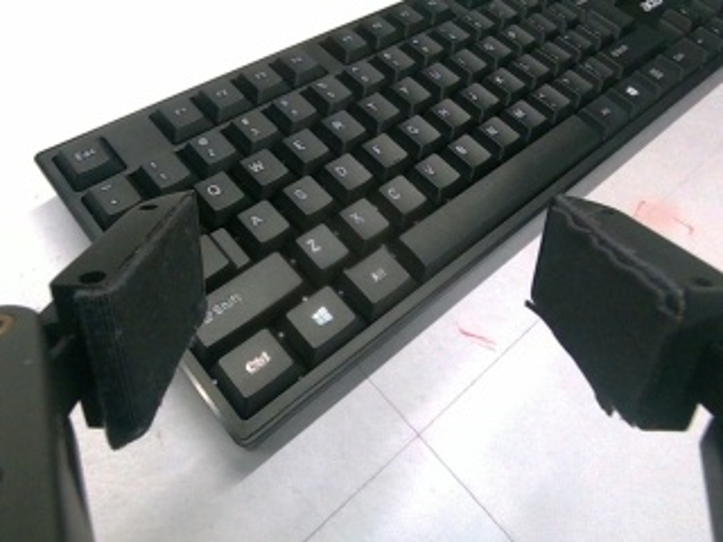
> Which object lies further away from the lens, the keyboard at pixel x=389, y=145 or the surface at x=631, y=195? (Use "None" if it's out of view.)
surface at x=631, y=195
